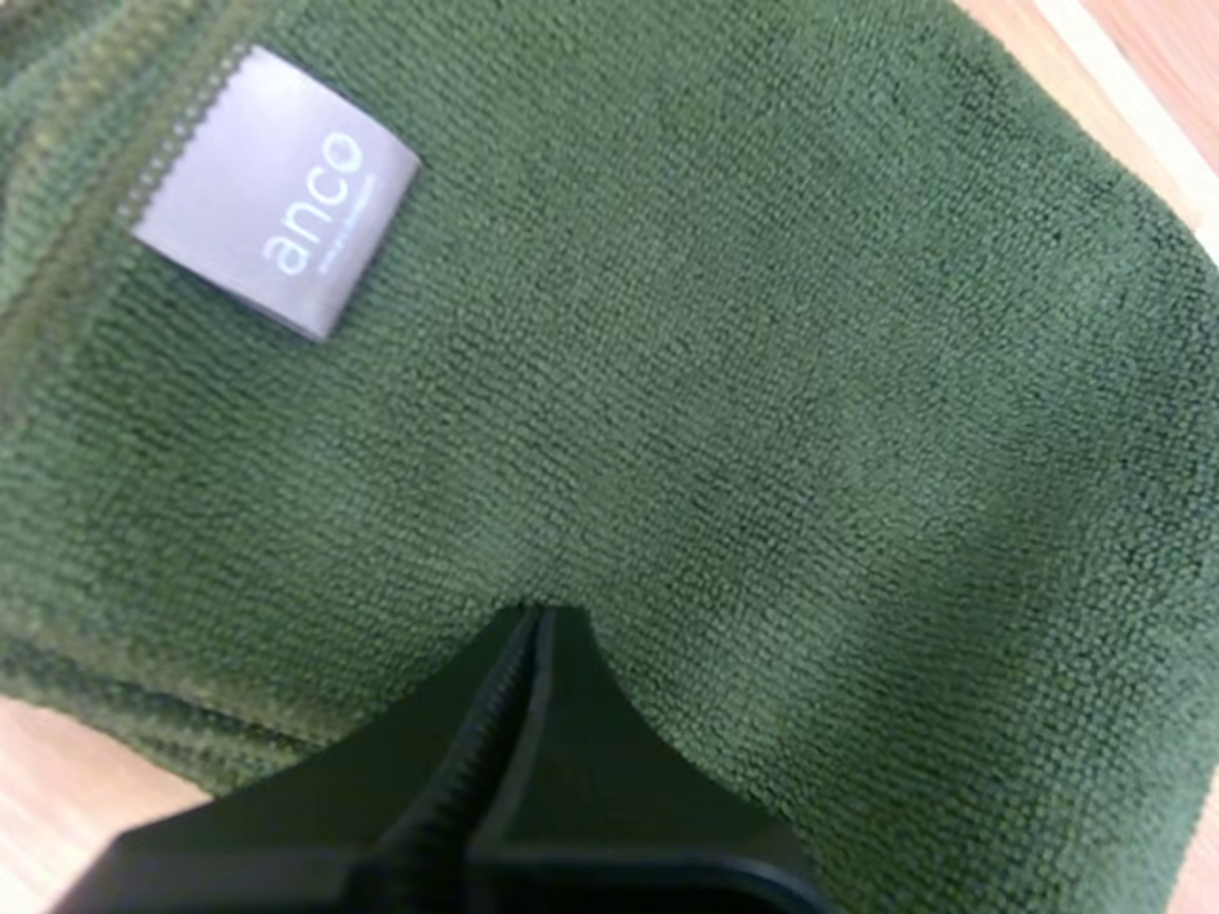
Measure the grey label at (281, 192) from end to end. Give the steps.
Actual span: about 3.2 cm
Endpoints: (226, 289), (337, 94)
Apparent span = sqrt((337 - 226)^2 + (289 - 94)^2) = 224 px
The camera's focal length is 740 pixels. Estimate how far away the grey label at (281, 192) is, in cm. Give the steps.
Depth = focal length * actual span / apparent span = 740 * 3.2 / 224 = 10.6 cm
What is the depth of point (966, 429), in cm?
14.6
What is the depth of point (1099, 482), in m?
0.144
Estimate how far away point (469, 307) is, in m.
0.116
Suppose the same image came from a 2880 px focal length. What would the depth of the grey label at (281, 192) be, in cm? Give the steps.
Depth = focal length * actual span / apparent span = 2880 * 3.2 / 224 = 41.1 cm
